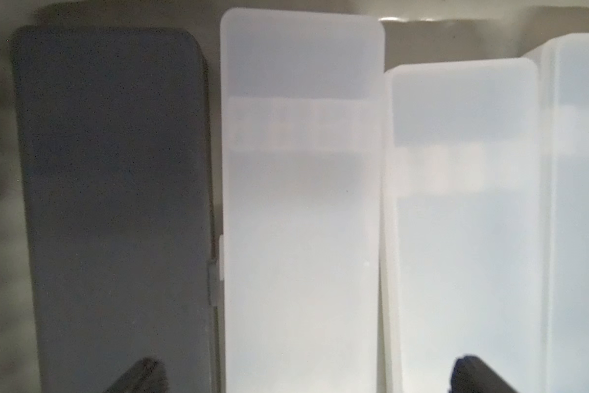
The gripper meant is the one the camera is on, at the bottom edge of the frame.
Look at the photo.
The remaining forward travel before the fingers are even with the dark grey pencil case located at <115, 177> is 2.2 inches.
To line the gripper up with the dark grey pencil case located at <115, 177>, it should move 2.9 inches left and 1.3 inches up.
